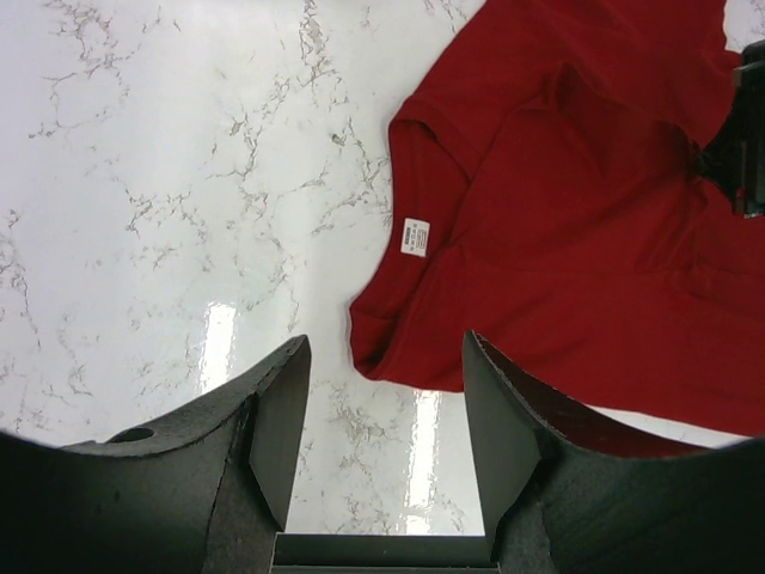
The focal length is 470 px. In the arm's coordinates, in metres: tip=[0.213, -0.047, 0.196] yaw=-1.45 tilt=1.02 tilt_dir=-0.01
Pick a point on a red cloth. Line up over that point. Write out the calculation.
Red cloth: pixel (601, 263)
Spot straight below the gripper: (331, 346)
Error right in the image ≈ 0.213 m
Error up in the image ≈ 0.066 m
Image right, in the arm's axes = (cos(yaw), sin(yaw)) = (cos(-1.45), sin(-1.45)) = (0.121, -0.993)
Image up, in the arm's axes = (-sin(yaw), cos(yaw)) = (0.993, 0.121)
Move = error right × image right + error up × image up = 0.213 × (0.121, -0.993) + 0.066 × (0.993, 0.121) = (0.091, -0.204) m
New position = tip + move = (0.213, -0.047) + (0.091, -0.204) = (0.304, -0.251) m
Length of the move = √(0.091² + (-0.204)²) = 0.223 m
Lined up to begin with (within 0.02 m)? 0.223 ≥ 0.02, so no
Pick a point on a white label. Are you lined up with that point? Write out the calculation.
White label: pixel (415, 230)
Spot straight below the gripper: (331, 346)
Error right in the image ≈ 0.061 m
Error up in the image ≈ 0.085 m
Image right, in the arm's axes = (cos(yaw), sin(yaw)) = (cos(-1.45), sin(-1.45)) = (0.121, -0.993)
Image up, in the arm's axes = (-sin(yaw), cos(yaw)) = (0.993, 0.121)
Move = error right × image right + error up × image up = 0.061 × (0.121, -0.993) + 0.085 × (0.993, 0.121) = (0.092, -0.050) m
New position = tip + move = (0.213, -0.047) + (0.092, -0.050) = (0.305, -0.097) m
Length of the move = √(0.092² + (-0.050)²) = 0.105 m
Lined up (within 0.02 m)? 0.105 ≥ 0.02, so no
